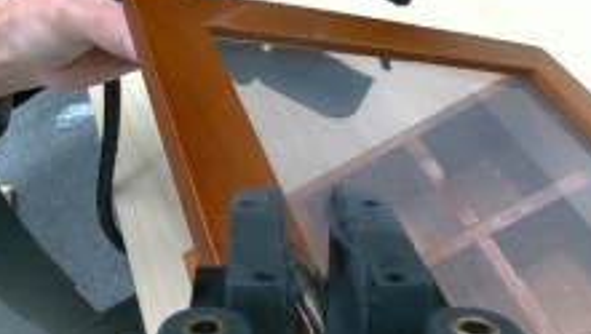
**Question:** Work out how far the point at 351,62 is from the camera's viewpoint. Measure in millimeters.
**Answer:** 229 millimeters

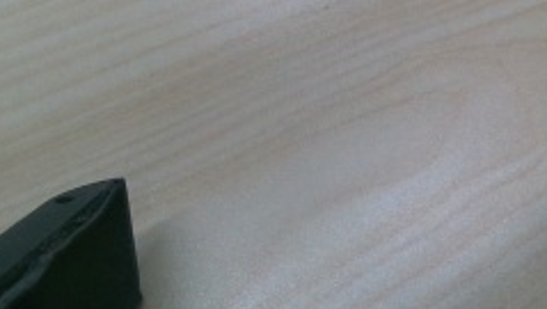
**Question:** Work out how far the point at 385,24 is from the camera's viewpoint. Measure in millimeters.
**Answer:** 128 millimeters

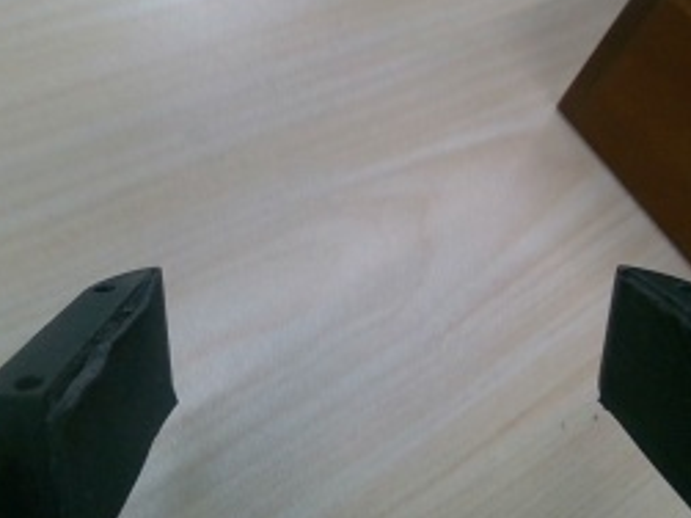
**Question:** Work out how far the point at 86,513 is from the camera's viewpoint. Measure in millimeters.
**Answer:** 66 millimeters

